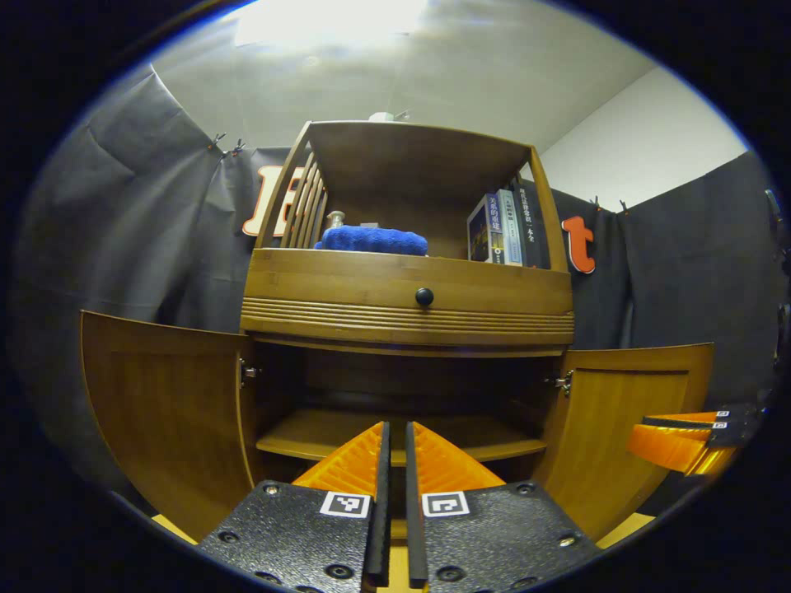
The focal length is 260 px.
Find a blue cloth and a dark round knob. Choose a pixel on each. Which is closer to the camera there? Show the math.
Blue cloth: pixel (372, 240), depth ≈ 41.7 cm
Dark round knob: pixel (424, 296), depth ≈ 36.2 cm
Compare the depths: 36.2 < 41.7
Answer: dark round knob
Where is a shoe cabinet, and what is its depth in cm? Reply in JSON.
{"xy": [410, 330], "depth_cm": 36.0}
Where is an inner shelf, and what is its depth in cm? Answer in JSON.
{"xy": [335, 432], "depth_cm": 45.0}
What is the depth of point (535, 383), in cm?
44.7
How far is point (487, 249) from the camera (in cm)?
57.4
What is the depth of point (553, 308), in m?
0.384
